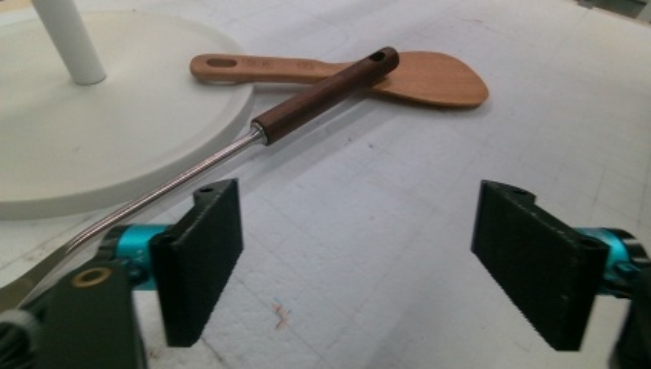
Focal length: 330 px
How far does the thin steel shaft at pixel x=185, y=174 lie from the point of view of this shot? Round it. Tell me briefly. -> 17 cm from the camera.
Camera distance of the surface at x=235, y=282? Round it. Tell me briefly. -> About 14 cm.
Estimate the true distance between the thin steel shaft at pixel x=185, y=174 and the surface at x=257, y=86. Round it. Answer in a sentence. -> It's about 10 cm.
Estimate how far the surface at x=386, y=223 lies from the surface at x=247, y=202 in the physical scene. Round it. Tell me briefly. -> Around 7 cm.
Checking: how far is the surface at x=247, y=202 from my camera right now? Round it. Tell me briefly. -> About 17 cm from the camera.
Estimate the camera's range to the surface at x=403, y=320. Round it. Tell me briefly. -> Roughly 14 cm.
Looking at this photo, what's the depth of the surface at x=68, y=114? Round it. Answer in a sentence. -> The depth is 19 cm.
